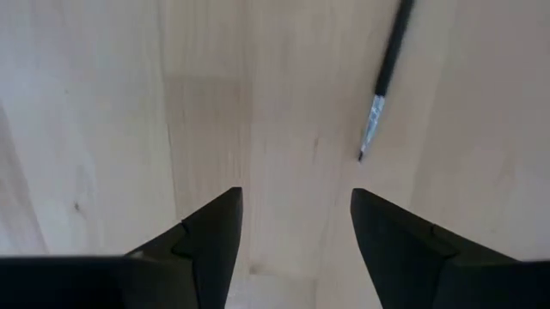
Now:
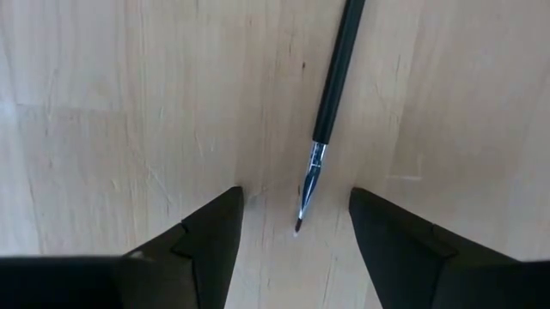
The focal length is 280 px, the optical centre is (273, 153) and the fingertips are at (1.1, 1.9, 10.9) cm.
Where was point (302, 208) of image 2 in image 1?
[364, 144]
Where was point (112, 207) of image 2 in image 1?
[225, 146]
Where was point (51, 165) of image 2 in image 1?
[183, 114]
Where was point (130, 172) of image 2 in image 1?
[239, 122]
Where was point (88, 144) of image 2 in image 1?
[211, 101]
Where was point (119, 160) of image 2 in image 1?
[232, 113]
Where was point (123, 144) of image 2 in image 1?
[236, 101]
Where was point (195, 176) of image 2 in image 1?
[287, 125]
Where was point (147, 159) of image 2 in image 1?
[252, 112]
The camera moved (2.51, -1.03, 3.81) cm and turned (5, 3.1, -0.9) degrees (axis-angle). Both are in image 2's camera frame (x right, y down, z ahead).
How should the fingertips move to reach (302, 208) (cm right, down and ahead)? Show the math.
Same point in image 1: (364, 144)
Lens distortion: small
Without the rotation = (364, 144) rotated by (-5, -3.1, 0.9) degrees = (348, 170)
Disparity in x = 348 - 302 = 46 px
Pixels from centre = 348 - 273 = 75 px
Depth = (focal length * move right - pixels from centre * move ahead) / disparity = (280 * 2.51 - 75 * 3.81) / 46 = (702.8 - 285.75) / 46 = 417.05 / 46 = 9.1 cm
Right of the camera = (x - centre x) * depth / focal length = (302 - 273) * 9.1 / 280 = 0.9 cm
Down from the camera = (y - centre y) * depth / focal length = (208 - 153) * 9.1 / 280 = 1.8 cm
From the fingertips = (right, down, depth) - fingertips = (0.9, 1.8, 9.1) - (1.1, 1.9, 10.9) = (-0.2, -0.1, -1.8) cm
If I closed now, would that point be between the fingertips? yes
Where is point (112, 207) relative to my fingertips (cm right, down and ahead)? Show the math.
Same point in image 1: (225, 146)
Lens distortion: small
Without the rotation = (225, 146) rotated by (-5, -3.1, 0.9) degrees = (209, 170)
Disparity in x = 209 - 112 = 97 px
Pixels from centre = 209 - 273 = -64 px
Depth = (focal length * move right - pixels from centre * move ahead) / disparity = (280 * 2.51 - (-64) * 3.81) / 97 = (702.8 - (-243.84)) / 97 = 946.64 / 97 = 9.8 cm
Right of the camera = (x - centre x) * depth / focal length = (112 - 273) * 9.8 / 280 = -5.6 cm
Down from the camera = (y - centre y) * depth / focal length = (207 - 153) * 9.8 / 280 = 1.9 cm
From the fingertips = (right, down, depth) - fingertips = (-5.6, 1.9, 9.8) - (1.1, 1.9, 10.9) = (-6.7, 0.0, -1.1) cm
If I closed now, would that point be between the fingertips? no
